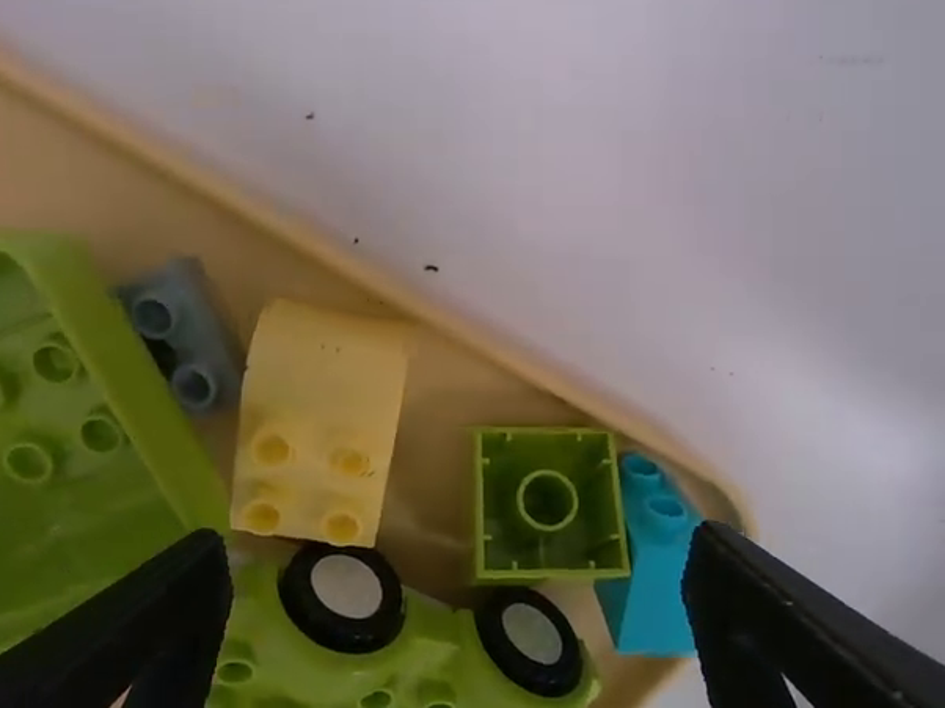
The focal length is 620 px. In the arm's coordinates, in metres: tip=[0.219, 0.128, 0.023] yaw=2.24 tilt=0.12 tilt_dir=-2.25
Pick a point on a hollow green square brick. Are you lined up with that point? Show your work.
Hollow green square brick: at (548, 506)
Spot straight below the gripper: (464, 407)
Error right in the image ≈ 0.019 m
Error up in the image ≈ -0.018 m
Image right, in the arm's axes = (cos(yaw), sin(yaw)) = (cos(2.24), sin(2.24)) = (-0.620, 0.784)
Image up, in the arm's axes = (-sin(yaw), cos(yaw)) = (-0.784, -0.620)
Move = error right × image right + error up × image up = 0.019 × (-0.620, 0.784) + (-0.018) × (-0.784, -0.620) = (0.002, 0.026) m
New position = tip + move = (0.219, 0.128) + (0.002, 0.026) = (0.221, 0.154) m
Distance to move = √(0.002² + 0.026²) = 0.026 m
Lined up (within 0.02 m)? 0.026 ≥ 0.02, so no
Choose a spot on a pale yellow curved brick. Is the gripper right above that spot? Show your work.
Pale yellow curved brick: at (321, 419)
Spot straight below the gripper: (464, 407)
Error right in the image ≈ -0.029 m
Error up in the image ≈ 0.007 m
Image right, in the arm's axes = (cos(yaw), sin(yaw)) = (cos(2.24), sin(2.24)) = (-0.620, 0.784)
Image up, in the arm's axes = (-sin(yaw), cos(yaw)) = (-0.784, -0.620)
Move = error right × image right + error up × image up = -0.029 × (-0.620, 0.784) + 0.007 × (-0.784, -0.620) = (0.012, -0.027) m
New position = tip + move = (0.219, 0.128) + (0.012, -0.027) = (0.231, 0.101) m
Distance to move = √(0.012² + (-0.027)²) = 0.030 m
Lined up (within 0.02 m)? 0.030 ≥ 0.02, so no
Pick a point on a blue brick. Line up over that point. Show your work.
Blue brick: at (660, 559)
Spot straight below the gripper: (464, 407)
Error right in the image ≈ 0.040 m
Error up in the image ≈ -0.022 m
Image right, in the arm's axes = (cos(yaw), sin(yaw)) = (cos(2.24), sin(2.24)) = (-0.620, 0.784)
Image up, in the arm's axes = (-sin(yaw), cos(yaw)) = (-0.784, -0.620)
Move = error right × image right + error up × image up = 0.040 × (-0.620, 0.784) + (-0.022) × (-0.784, -0.620) = (-0.008, 0.045) m
New position = tip + move = (0.219, 0.128) + (-0.008, 0.045) = (0.211, 0.173) m
Distance to move = √((-0.008)² + 0.045²) = 0.046 m
Lined up to begin with (within 0.02 m)? 0.046 ≥ 0.02, so no
